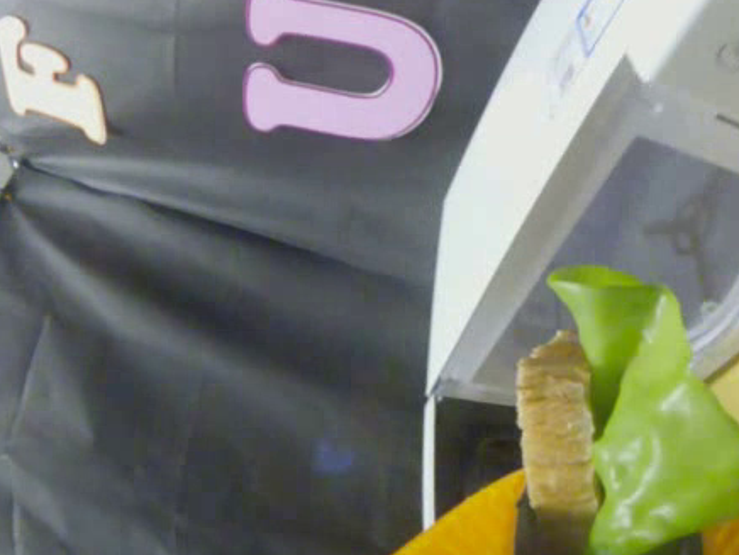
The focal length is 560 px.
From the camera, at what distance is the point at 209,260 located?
1.10 m

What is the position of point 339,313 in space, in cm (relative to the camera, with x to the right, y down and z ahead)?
(-6.2, 7.9, 109.0)

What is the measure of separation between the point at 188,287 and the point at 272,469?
0.42 metres

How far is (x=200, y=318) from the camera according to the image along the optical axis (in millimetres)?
1036

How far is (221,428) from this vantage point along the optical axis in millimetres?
932

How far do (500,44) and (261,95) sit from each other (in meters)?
0.36

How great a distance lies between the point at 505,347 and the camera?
0.40 meters

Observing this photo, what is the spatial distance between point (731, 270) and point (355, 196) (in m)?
0.67

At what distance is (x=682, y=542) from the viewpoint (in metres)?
0.09

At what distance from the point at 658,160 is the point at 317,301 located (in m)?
0.88

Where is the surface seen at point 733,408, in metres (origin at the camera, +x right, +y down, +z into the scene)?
(0.311, 0.141, 0.393)

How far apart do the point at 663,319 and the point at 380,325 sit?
985mm

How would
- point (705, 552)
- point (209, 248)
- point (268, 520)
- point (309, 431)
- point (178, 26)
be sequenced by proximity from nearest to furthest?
point (705, 552) → point (178, 26) → point (268, 520) → point (309, 431) → point (209, 248)

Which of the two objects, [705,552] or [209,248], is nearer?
[705,552]

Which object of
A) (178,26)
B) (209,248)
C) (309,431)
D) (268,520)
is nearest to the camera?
(178,26)

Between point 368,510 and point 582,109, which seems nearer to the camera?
point 582,109

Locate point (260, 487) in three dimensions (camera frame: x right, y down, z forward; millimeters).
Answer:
(-226, 404, 887)

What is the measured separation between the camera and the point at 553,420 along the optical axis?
110 mm

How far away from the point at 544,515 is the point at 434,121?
729 mm

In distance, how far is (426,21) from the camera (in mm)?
614

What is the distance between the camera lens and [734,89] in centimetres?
17.9

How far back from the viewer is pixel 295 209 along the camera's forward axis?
983 millimetres

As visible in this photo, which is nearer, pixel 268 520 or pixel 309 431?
pixel 268 520
